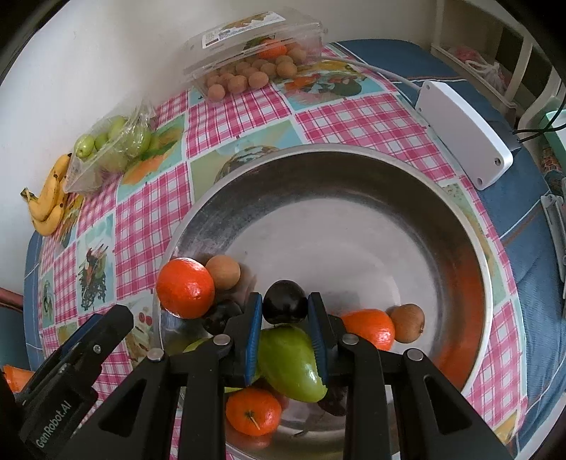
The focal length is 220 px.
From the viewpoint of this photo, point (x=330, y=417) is 5 inches away.
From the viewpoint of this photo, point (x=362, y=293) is 6 inches away.
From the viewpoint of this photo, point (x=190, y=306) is 5 inches away.
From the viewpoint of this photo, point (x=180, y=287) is 5 inches away.
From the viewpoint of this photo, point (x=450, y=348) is 4 inches away.
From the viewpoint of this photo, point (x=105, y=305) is 7 inches away.
